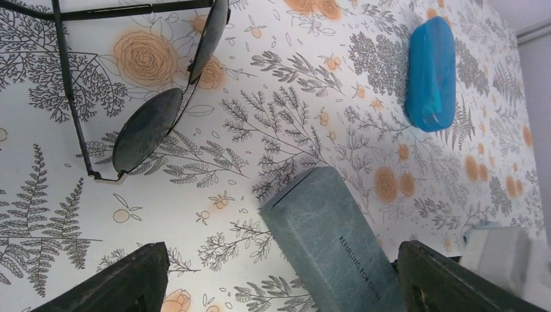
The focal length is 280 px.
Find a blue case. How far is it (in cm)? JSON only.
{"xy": [431, 87], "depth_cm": 32.9}
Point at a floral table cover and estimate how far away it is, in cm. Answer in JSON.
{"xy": [293, 110], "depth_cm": 25.3}
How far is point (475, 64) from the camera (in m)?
0.50
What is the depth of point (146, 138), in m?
0.15
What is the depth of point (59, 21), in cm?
16.1
